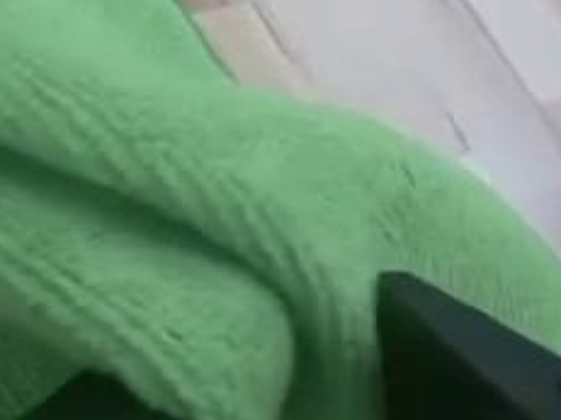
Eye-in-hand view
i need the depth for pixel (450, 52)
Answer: 255 millimetres.
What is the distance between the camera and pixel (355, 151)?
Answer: 115 millimetres.
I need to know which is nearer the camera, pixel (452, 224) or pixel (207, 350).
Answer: Pixel (207, 350).
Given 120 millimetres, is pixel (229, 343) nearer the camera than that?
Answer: Yes.
